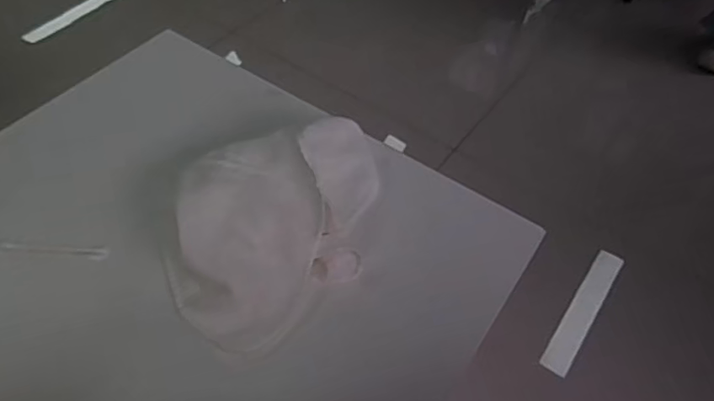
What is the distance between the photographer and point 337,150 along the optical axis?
0.435 metres

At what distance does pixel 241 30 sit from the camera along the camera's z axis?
1.866 meters

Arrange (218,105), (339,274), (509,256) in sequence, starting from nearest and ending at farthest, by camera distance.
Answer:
(339,274) < (509,256) < (218,105)

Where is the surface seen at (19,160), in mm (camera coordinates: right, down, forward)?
(-259, -31, 449)

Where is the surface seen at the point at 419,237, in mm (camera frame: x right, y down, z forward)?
(50, 29, 468)

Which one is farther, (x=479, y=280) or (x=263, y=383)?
(x=479, y=280)

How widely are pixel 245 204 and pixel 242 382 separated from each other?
11.6cm

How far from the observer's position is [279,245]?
39.1cm

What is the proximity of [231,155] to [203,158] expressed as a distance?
20 mm

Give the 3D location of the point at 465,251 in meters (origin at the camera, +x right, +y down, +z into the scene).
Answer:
(0.086, 0.040, 0.463)

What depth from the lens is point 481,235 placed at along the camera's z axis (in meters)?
0.459

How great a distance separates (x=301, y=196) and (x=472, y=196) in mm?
142

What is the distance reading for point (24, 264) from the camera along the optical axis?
0.394 m

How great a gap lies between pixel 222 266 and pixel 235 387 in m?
0.075

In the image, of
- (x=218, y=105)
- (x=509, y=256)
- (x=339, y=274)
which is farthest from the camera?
(x=218, y=105)

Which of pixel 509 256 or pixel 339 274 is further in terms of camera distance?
pixel 509 256

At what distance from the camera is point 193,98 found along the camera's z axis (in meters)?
0.506

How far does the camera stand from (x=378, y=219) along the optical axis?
434 millimetres

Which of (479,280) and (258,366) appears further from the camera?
(479,280)

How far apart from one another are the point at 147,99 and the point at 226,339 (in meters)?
0.236

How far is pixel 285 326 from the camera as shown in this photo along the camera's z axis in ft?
1.229

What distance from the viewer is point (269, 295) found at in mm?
380

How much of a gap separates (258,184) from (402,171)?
0.129 m
